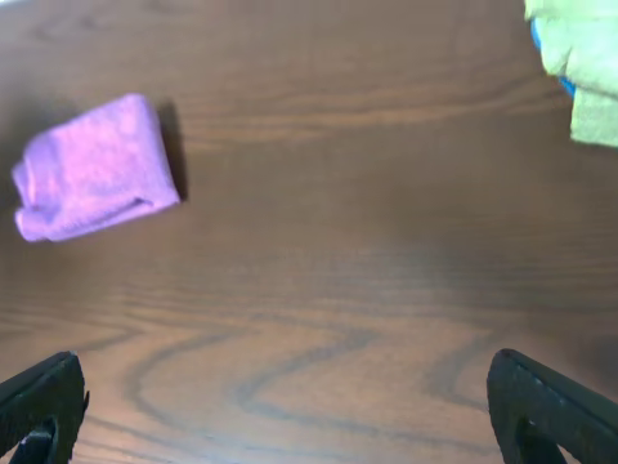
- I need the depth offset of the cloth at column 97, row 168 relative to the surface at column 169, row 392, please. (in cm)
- By about 6.3cm.
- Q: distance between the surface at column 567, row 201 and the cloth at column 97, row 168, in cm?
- 39.2cm or so.
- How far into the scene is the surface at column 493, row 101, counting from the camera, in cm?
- Close to 35.8cm.
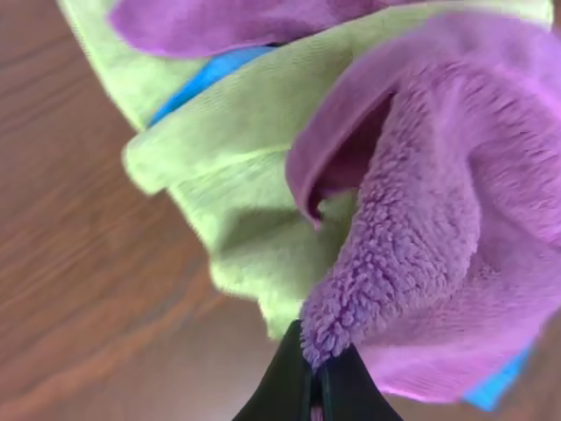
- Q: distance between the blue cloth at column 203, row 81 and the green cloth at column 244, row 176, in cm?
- 6.9cm or so.
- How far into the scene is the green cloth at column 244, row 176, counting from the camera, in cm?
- Close to 24.8cm.
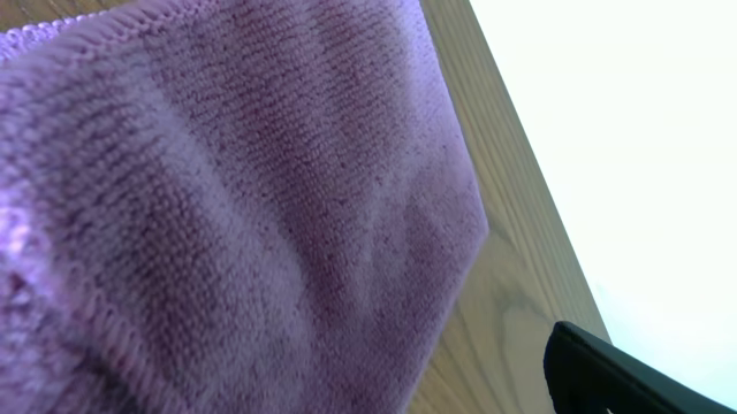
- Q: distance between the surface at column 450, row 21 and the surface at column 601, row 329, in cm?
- 31.8cm or so.
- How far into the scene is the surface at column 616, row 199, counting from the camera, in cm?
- Close to 27.1cm.
